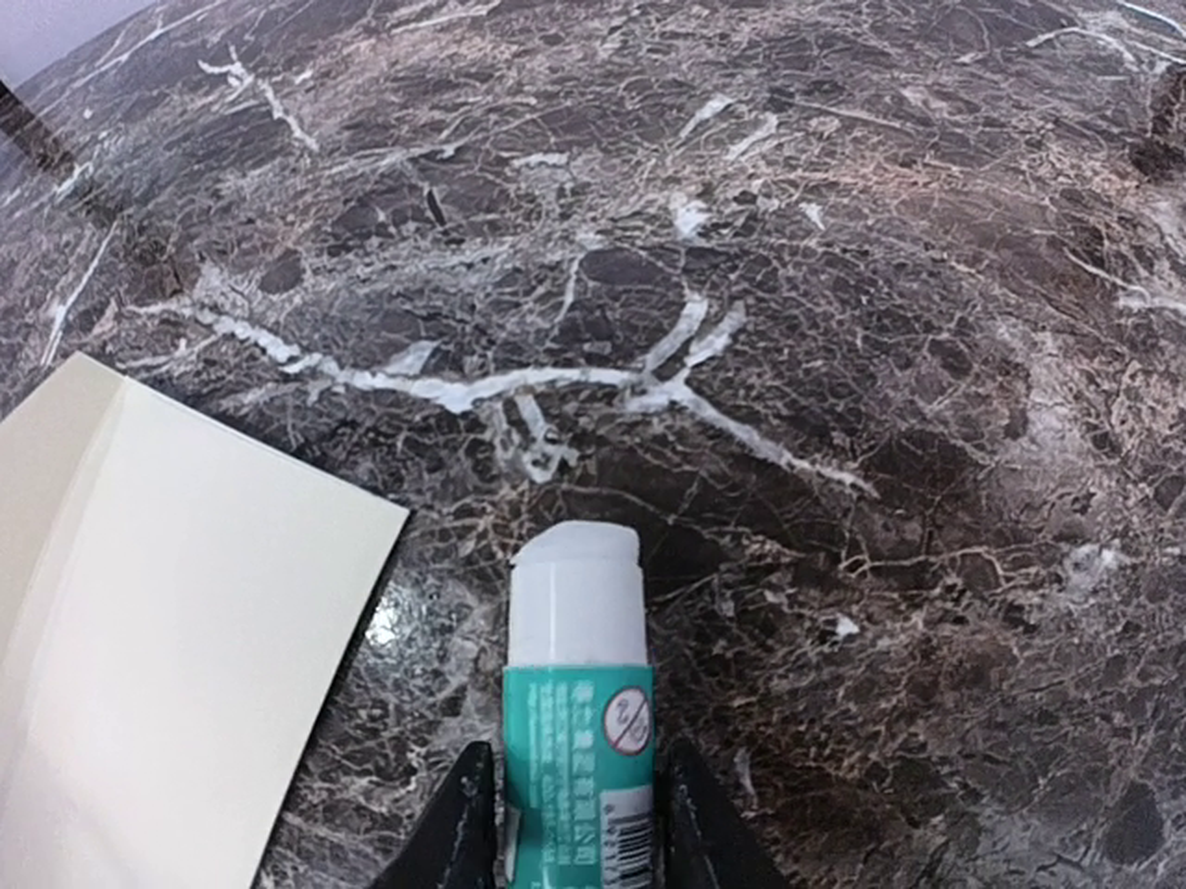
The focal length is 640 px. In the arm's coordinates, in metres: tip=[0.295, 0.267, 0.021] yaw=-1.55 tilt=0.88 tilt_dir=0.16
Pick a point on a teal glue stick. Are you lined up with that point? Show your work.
Teal glue stick: pixel (579, 680)
Where the gripper would land, going straight down: (578, 768)
Gap right in the image ≈ 0.002 m
Gap up in the image ≈ 0.014 m
Image right, in the arm's axes = (cos(yaw), sin(yaw)) = (cos(-1.55), sin(-1.55)) = (0.021, -1.000)
Image up, in the arm's axes = (-sin(yaw), cos(yaw)) = (1.000, 0.021)
Move = gap right × image right + gap up × image up = 0.002 × (0.021, -1.000) + 0.014 × (1.000, 0.021) = (0.014, -0.002) m
New position = tip + move = (0.295, 0.267) + (0.014, -0.002) = (0.309, 0.265) m
Distance to move = √(0.014² + (-0.002)²) = 0.014 m
Lined up (within 0.02 m)? 0.014 < 0.02, so yes
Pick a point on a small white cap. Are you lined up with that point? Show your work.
Small white cap: pixel (579, 615)
Where the gripper would land, going straight down: (578, 768)
Gap right in the image ≈ 0.002 m
Gap up in the image ≈ 0.024 m
Image right, in the arm's axes = (cos(yaw), sin(yaw)) = (cos(-1.55), sin(-1.55)) = (0.021, -1.000)
Image up, in the arm's axes = (-sin(yaw), cos(yaw)) = (1.000, 0.021)
Move = gap right × image right + gap up × image up = 0.002 × (0.021, -1.000) + 0.024 × (1.000, 0.021) = (0.024, -0.001) m
New position = tip + move = (0.295, 0.267) + (0.024, -0.001) = (0.319, 0.266) m
Distance to move = √(0.024² + (-0.001)²) = 0.024 m
Lined up (within 0.02 m)? 0.024 ≥ 0.02, so no
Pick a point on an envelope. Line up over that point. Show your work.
Envelope: pixel (191, 573)
Where the gripper would land, going straight down: (578, 768)
Gap right in the image ≈ -0.097 m
Gap up in the image ≈ 0.036 m
Image right, in the arm's axes = (cos(yaw), sin(yaw)) = (cos(-1.55), sin(-1.55)) = (0.021, -1.000)
Image up, in the arm's axes = (-sin(yaw), cos(yaw)) = (1.000, 0.021)
Move = gap right × image right + gap up × image up = -0.097 × (0.021, -1.000) + 0.036 × (1.000, 0.021) = (0.034, 0.098) m
New position = tip + move = (0.295, 0.267) + (0.034, 0.098) = (0.329, 0.365) m
Distance to move = √(0.034² + 0.098²) = 0.104 m
Lined up before the move (within 0.02 m)? 0.104 ≥ 0.02, so no
